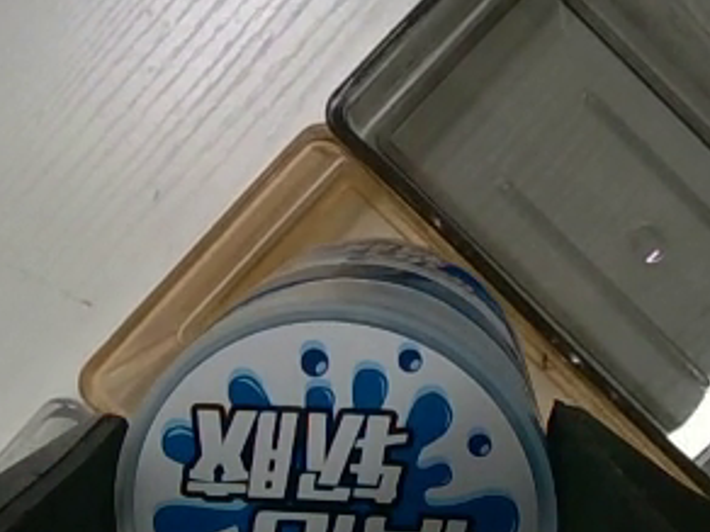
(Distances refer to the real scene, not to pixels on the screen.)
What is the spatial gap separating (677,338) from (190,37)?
15.3cm

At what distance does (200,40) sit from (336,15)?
0.122ft

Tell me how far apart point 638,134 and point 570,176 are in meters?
0.021

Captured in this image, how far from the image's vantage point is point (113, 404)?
0.199 meters

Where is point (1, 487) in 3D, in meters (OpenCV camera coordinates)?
(-0.040, 0.025, 0.109)

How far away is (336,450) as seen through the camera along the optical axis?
13.2 cm

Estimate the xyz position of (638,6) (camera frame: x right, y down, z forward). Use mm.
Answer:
(71, -65, 241)

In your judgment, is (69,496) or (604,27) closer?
(69,496)

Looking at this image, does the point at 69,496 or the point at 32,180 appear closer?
the point at 69,496

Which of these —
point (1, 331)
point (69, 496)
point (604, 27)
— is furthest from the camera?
point (1, 331)

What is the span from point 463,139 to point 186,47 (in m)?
0.078

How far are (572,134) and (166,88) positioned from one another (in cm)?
10.9

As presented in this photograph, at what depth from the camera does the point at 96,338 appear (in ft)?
0.884

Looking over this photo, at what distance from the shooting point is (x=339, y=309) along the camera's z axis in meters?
0.130

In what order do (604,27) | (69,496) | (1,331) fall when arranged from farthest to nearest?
(1,331) > (604,27) > (69,496)

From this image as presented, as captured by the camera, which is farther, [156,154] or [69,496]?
[156,154]

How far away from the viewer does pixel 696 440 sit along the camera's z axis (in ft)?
0.843

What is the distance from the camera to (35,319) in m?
0.271

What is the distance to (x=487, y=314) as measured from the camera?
15.1cm

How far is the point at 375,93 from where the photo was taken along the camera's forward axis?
0.686 feet

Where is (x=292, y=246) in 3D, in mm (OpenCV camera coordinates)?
(-12, -4, 192)

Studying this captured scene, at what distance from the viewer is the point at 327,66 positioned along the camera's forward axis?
0.849ft

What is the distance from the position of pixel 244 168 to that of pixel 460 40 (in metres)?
0.067
